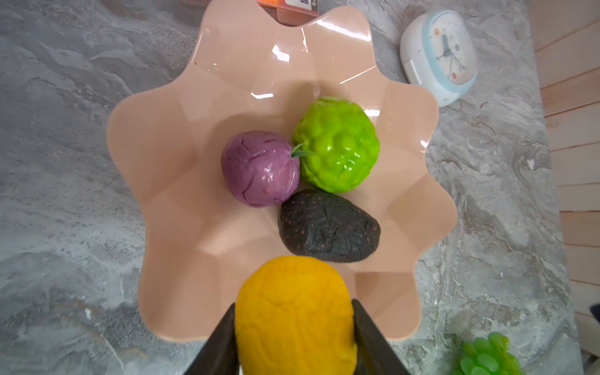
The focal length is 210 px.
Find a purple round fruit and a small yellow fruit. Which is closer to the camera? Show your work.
Purple round fruit: at (259, 166), depth ~ 13.7 cm
Small yellow fruit: at (294, 313), depth ~ 7.2 cm
Depths: 7.2 < 13.7
Answer: small yellow fruit
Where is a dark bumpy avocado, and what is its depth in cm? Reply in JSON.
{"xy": [328, 231], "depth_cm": 15.4}
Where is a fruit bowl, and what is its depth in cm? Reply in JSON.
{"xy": [261, 67], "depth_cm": 16.2}
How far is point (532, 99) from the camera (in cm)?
37.4
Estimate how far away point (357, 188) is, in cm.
22.0
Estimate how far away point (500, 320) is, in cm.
31.0
